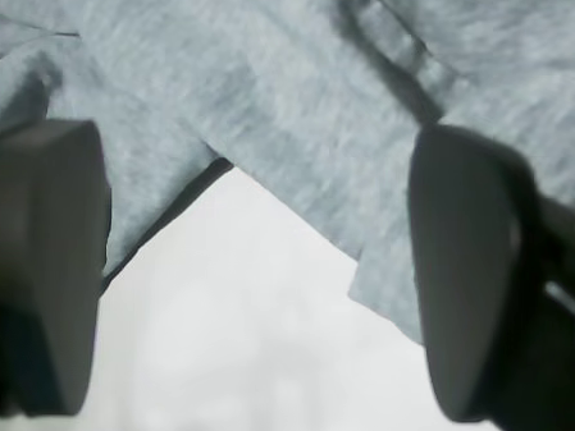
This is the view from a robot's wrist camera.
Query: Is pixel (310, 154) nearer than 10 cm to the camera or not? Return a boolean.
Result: false
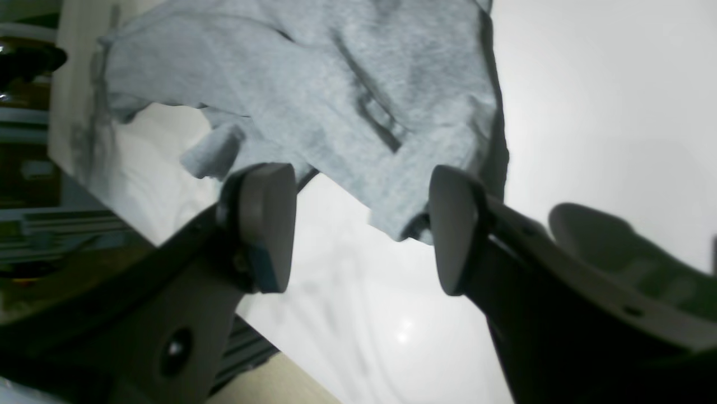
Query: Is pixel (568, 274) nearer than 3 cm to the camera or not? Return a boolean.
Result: false
